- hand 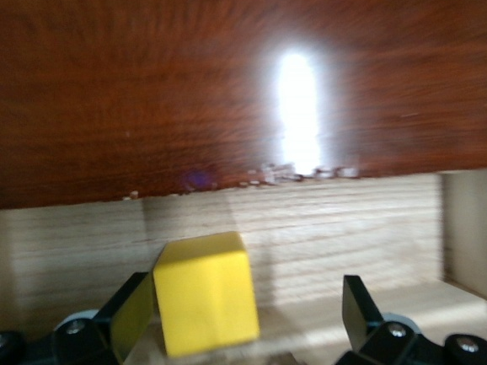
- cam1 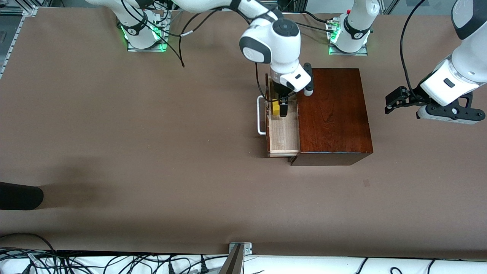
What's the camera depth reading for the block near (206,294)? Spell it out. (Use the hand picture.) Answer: Seventeen centimetres
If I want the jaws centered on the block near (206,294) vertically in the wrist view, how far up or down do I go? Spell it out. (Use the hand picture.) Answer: Down: one centimetre
